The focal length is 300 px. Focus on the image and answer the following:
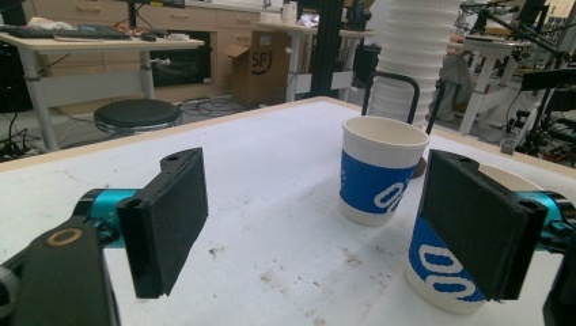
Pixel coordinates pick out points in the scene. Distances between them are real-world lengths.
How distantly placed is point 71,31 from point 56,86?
0.372 meters

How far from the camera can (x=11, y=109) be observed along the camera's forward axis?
193.9cm

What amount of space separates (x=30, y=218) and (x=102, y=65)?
7.059 feet

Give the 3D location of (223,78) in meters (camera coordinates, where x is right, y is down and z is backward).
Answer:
(-0.636, -0.833, -2.898)

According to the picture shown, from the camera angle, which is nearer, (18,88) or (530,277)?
(530,277)

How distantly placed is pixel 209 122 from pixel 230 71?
8.528 ft

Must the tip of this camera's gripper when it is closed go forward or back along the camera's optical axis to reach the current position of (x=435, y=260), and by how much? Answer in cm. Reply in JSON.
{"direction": "forward", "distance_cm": 8.7}

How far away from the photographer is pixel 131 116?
43.49 inches

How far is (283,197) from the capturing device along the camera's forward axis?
1.066 feet

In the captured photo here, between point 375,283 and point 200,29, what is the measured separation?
109.11 inches

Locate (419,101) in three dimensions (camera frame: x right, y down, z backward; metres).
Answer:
(0.159, -0.075, -0.358)

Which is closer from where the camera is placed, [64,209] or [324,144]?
[64,209]

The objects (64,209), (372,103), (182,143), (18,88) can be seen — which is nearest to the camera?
(64,209)

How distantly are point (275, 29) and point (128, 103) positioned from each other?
150.2 cm

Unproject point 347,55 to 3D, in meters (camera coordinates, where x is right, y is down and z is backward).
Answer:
(0.584, -1.070, -2.922)

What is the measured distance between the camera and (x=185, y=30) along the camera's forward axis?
246.5 cm

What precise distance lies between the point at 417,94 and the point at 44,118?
69.06 inches

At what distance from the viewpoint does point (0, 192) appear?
288 mm

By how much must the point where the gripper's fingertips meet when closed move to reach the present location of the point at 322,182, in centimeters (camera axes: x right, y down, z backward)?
(3.2, 1.7, -24.8)

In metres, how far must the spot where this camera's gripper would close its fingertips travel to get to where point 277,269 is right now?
0.143

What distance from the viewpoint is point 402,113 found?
1.198 feet

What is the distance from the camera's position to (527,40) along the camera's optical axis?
1374mm

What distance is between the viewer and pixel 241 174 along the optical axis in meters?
0.361

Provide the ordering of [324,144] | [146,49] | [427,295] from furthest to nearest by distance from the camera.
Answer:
1. [146,49]
2. [324,144]
3. [427,295]

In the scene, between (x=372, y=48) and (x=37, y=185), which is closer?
(x=37, y=185)

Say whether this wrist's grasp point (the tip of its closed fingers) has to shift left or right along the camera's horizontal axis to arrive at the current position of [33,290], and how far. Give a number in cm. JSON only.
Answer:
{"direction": "left", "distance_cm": 5.0}

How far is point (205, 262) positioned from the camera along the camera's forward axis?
232 millimetres
